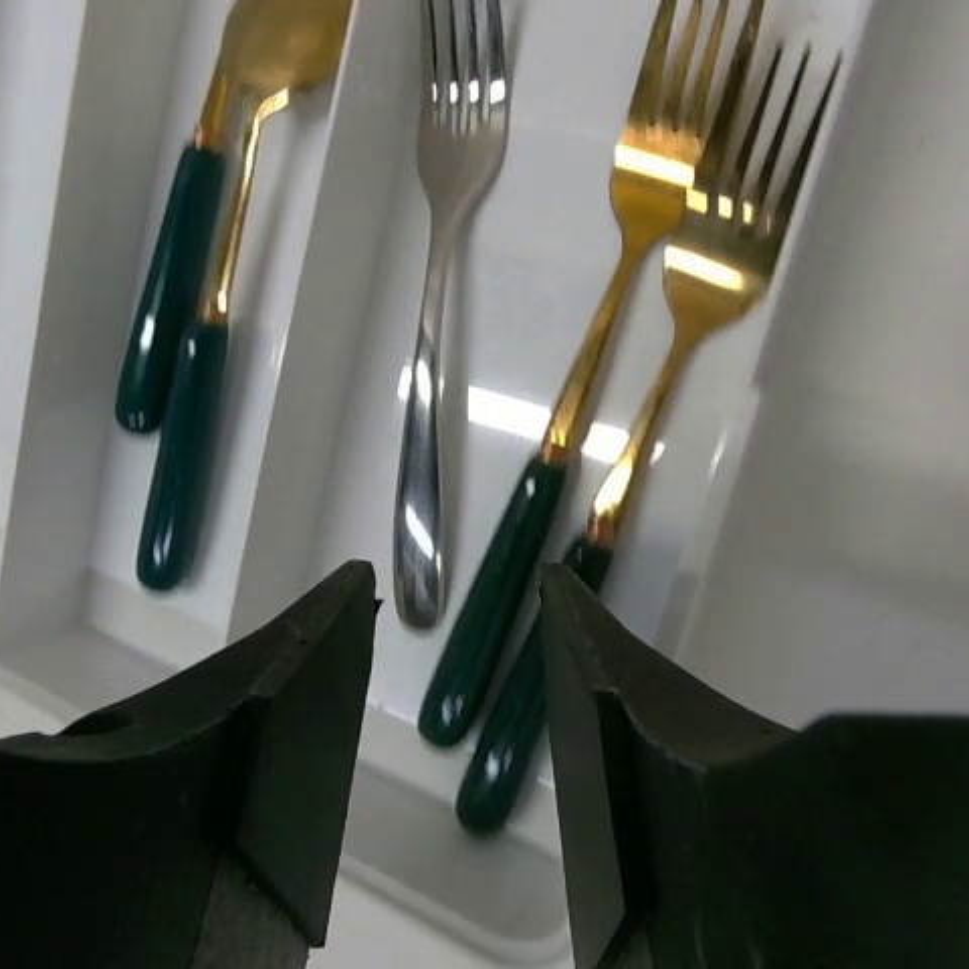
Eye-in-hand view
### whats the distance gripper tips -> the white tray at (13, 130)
222 millimetres

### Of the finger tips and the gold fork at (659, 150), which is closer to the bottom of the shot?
the finger tips

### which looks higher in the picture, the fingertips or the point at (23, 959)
the fingertips

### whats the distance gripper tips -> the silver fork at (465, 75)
123 millimetres

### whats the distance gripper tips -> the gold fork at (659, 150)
104 millimetres

